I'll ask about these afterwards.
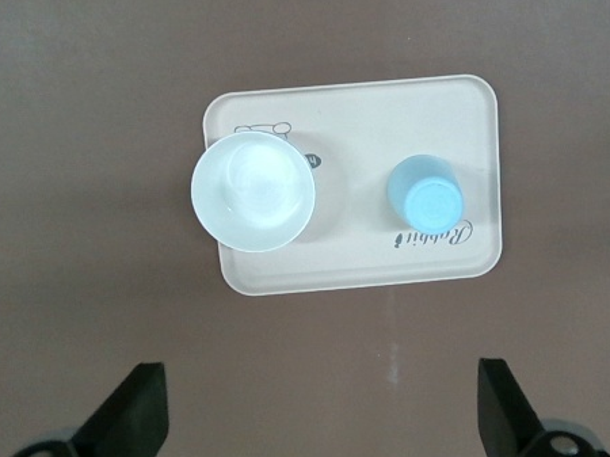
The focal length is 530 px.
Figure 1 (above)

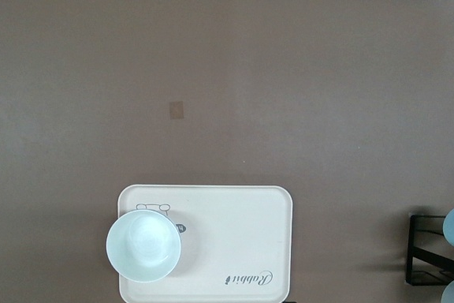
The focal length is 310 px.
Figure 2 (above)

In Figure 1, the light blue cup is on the right.
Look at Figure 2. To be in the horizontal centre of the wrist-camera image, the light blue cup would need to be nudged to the right.
